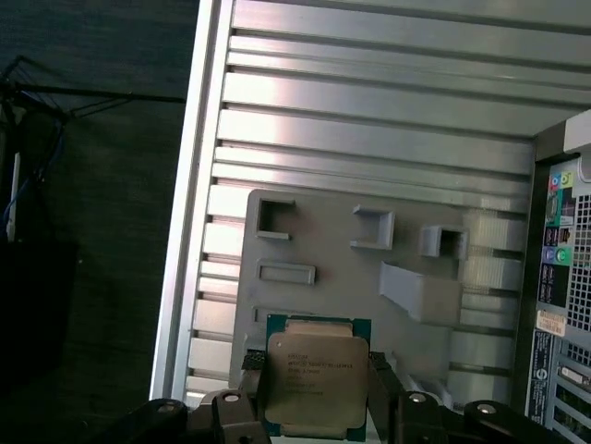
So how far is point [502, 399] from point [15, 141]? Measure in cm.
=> roughly 124.2 centimetres
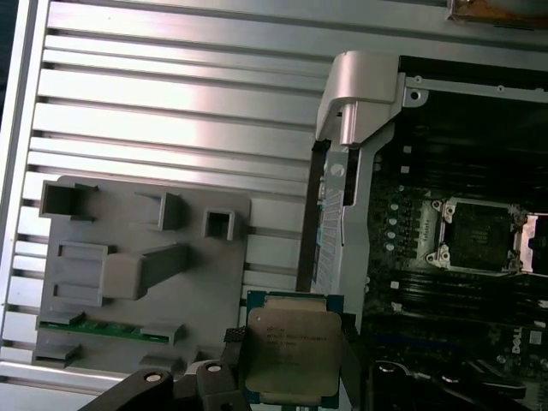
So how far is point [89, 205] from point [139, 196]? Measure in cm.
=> roughly 5.8 centimetres
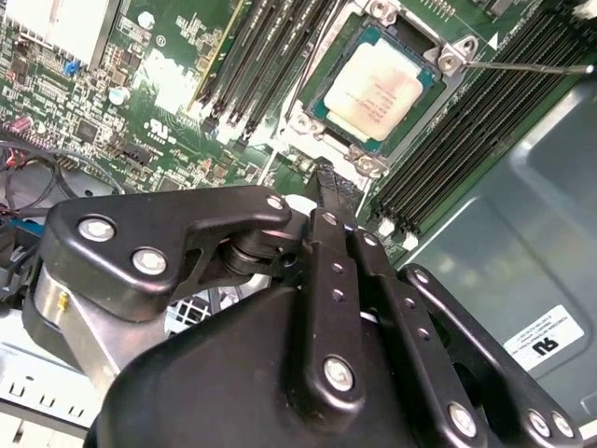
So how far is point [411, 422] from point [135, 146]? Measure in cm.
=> roughly 21.8 centimetres
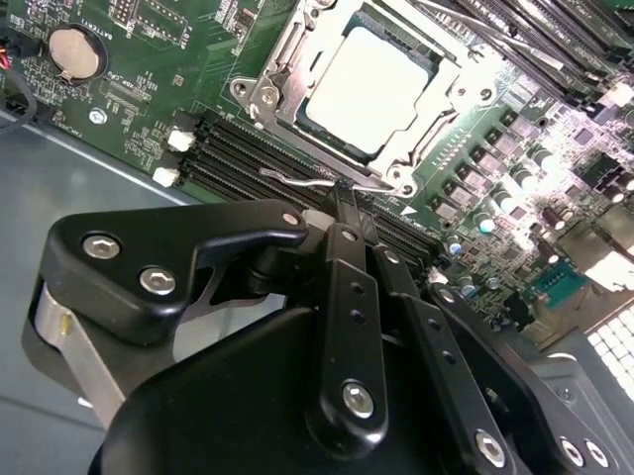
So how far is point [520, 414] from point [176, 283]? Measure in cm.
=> roughly 7.9 centimetres
